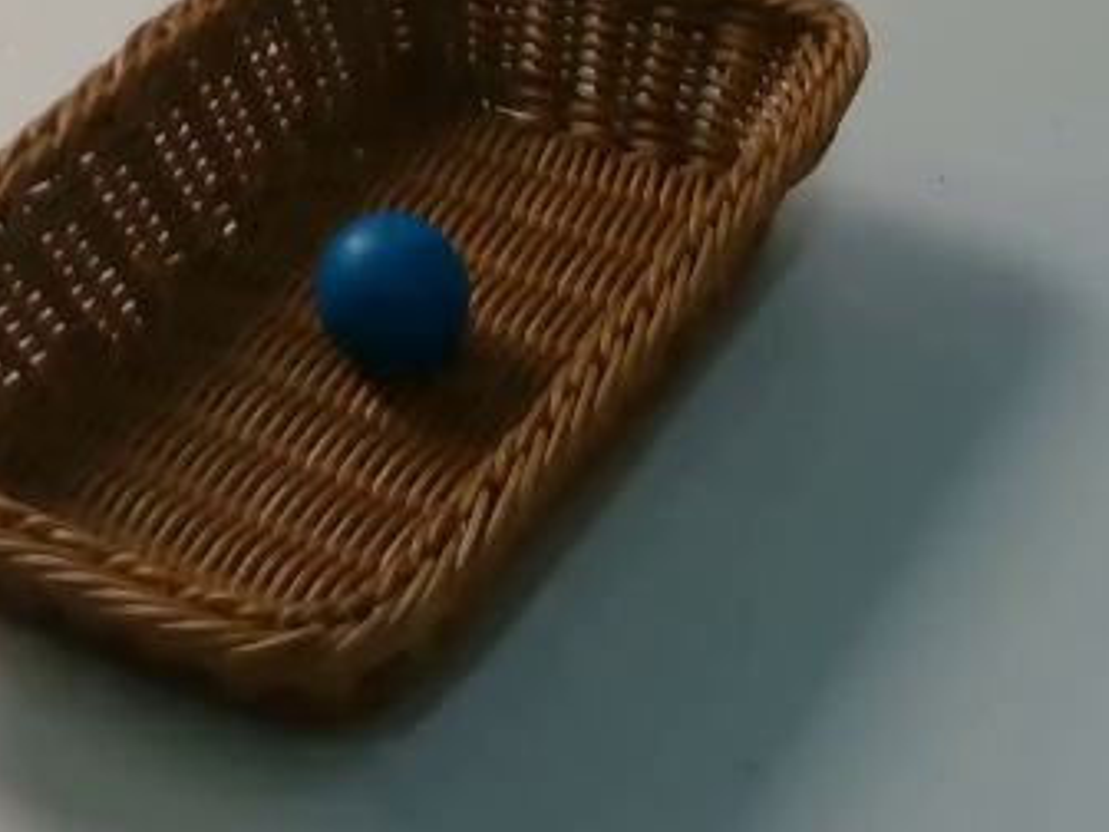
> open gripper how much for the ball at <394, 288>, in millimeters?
43 millimeters
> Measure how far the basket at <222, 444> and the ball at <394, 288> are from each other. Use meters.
0.065 meters
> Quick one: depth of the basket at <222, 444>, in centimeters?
56.1 centimeters
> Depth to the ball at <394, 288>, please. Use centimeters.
54.9 centimeters
